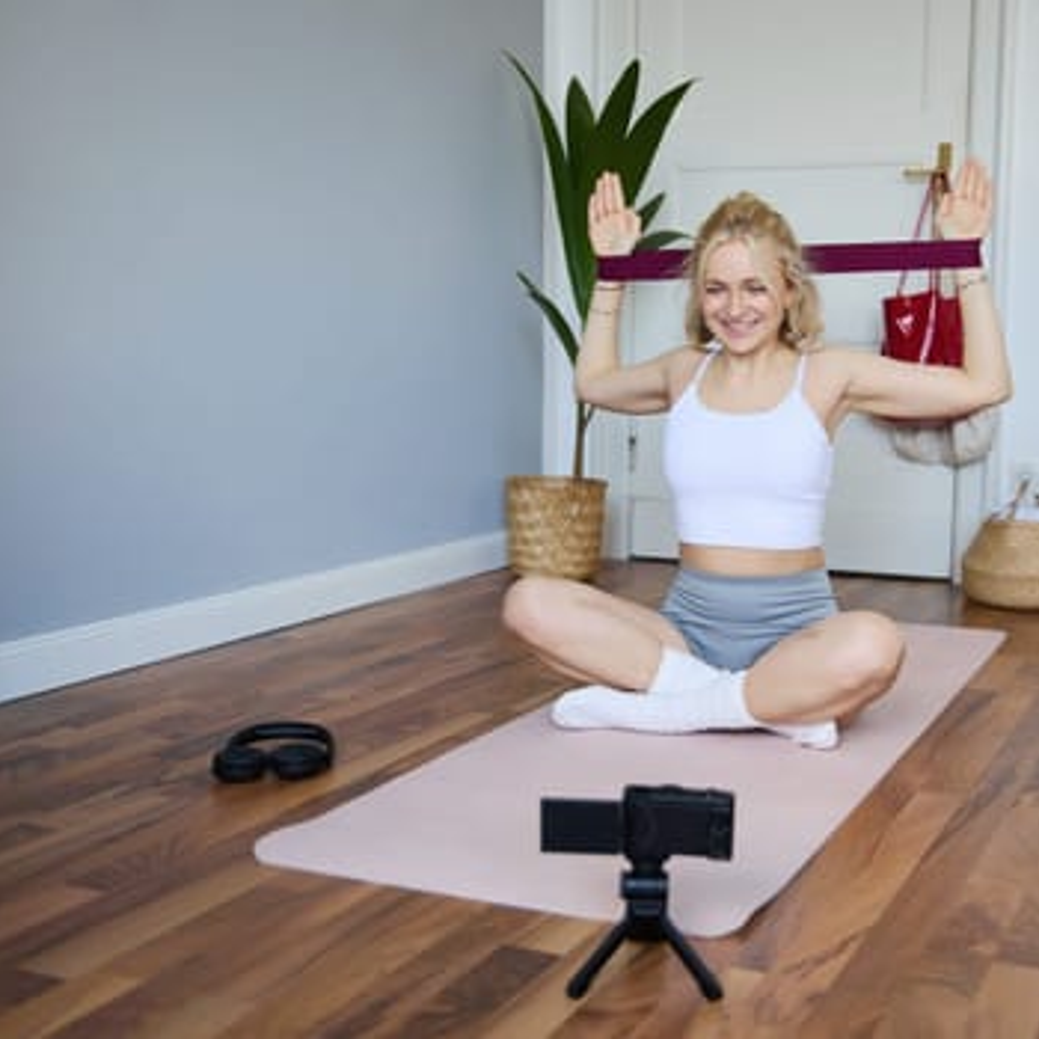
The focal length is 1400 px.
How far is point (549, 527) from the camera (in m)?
3.75
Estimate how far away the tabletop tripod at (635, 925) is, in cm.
137.7
